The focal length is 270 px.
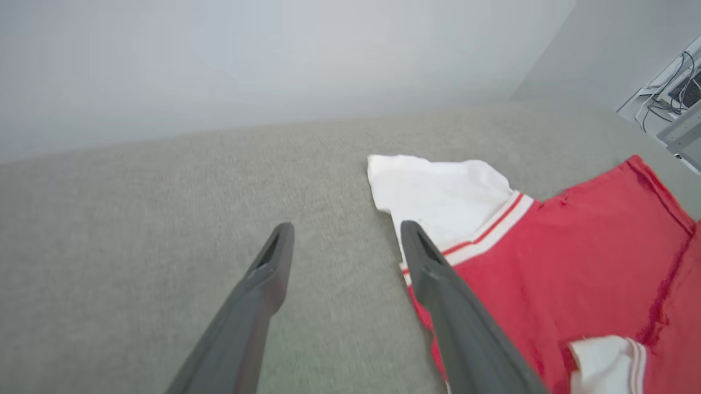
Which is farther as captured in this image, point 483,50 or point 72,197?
point 483,50

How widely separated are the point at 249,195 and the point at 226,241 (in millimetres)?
51

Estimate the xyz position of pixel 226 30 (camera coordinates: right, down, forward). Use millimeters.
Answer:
(-157, -202, 342)

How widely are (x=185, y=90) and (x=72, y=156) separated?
161mm

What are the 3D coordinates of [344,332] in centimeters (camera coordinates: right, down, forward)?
(-0.4, 10.3, 19.3)

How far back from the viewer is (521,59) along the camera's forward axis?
0.589 meters

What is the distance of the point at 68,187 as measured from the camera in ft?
0.814

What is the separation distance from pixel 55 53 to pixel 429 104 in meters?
0.589

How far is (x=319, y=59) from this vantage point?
0.420 m

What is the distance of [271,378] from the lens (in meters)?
0.171

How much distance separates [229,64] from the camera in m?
0.375

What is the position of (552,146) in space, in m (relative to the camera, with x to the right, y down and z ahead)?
(0.294, -0.061, 0.386)

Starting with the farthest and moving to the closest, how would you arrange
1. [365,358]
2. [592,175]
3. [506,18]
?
[506,18]
[592,175]
[365,358]

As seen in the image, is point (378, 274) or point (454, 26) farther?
point (454, 26)

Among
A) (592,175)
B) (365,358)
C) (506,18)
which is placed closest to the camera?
(365,358)

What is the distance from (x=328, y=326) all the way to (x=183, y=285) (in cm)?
11.2

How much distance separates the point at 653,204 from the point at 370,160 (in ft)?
1.269

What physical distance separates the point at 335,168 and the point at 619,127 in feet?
1.813

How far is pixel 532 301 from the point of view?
0.738ft

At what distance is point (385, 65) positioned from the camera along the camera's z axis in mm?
473

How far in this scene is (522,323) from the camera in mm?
212

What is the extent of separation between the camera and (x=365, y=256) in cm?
23.2
